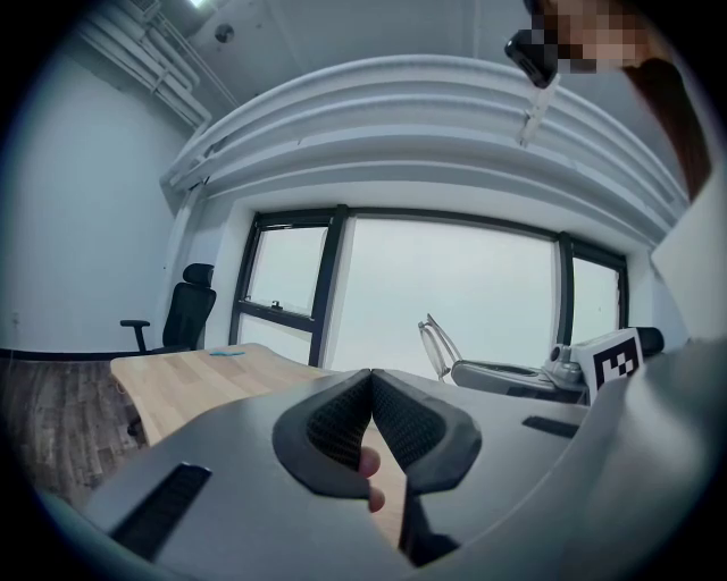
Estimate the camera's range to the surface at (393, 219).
Around 116.6 cm

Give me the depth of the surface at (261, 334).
Around 131.0 cm

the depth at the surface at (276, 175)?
Around 109.7 cm

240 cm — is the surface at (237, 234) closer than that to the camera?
Yep

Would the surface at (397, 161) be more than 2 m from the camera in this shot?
Nope

